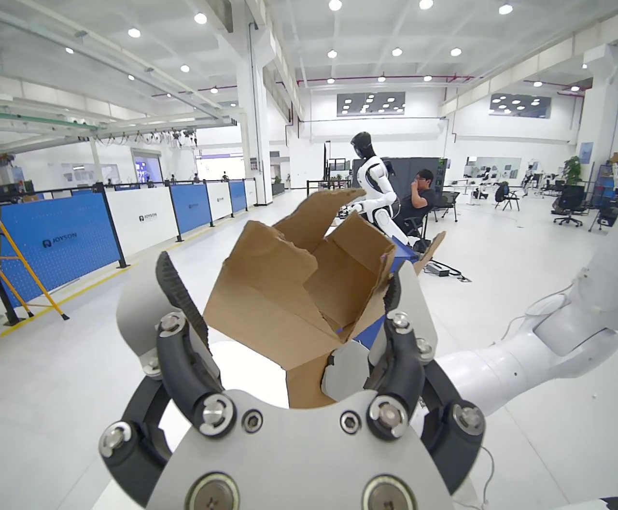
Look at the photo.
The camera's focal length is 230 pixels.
Q1. Is pixel (238, 180) further away from the camera than pixel (483, 471)? Yes or no?
A1. yes

Q2. Tell me by how much pixel (124, 362) is farther from the camera than pixel (259, 369).
A2. 0.9 m

Q3. Of pixel (92, 98) and pixel (469, 119), which one is farther from the camera?
A3. pixel (469, 119)

Q4. Depth reading at pixel (546, 208)?
A4. 5.6 m

Q5. How much distance lies between pixel (259, 369) and pixel (469, 119), point to point?
A5. 8.8 m

Q6. Straight-line distance, pixel (238, 180) to pixel (546, 208)?
A6. 8.5 m

